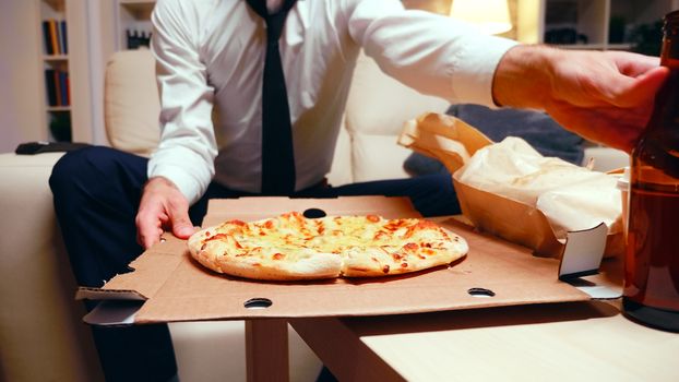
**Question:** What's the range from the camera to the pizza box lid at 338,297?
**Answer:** 26.9 in.

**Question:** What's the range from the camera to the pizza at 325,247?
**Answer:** 32.6 in.

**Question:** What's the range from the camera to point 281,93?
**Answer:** 52.4 in.

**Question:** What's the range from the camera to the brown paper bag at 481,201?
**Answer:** 35.3 in.

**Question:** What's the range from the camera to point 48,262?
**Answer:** 47.4 in.

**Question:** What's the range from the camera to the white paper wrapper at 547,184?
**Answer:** 33.1 in.

